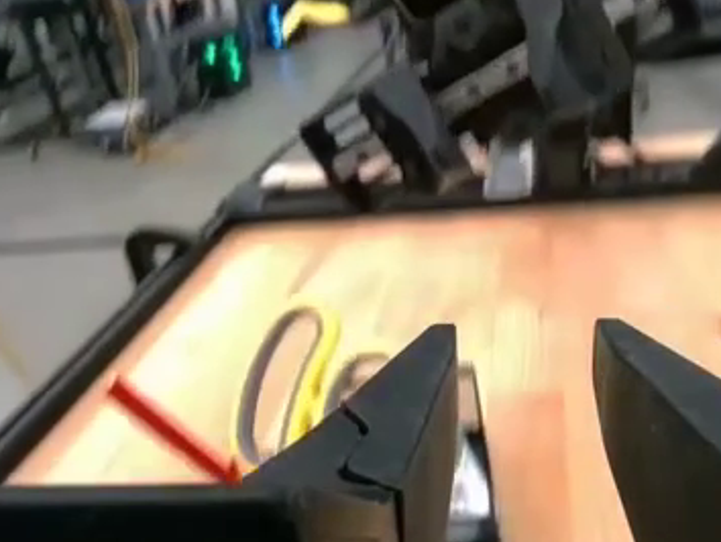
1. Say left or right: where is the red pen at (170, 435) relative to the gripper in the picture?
left
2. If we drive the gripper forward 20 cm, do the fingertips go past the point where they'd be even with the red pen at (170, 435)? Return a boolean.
true
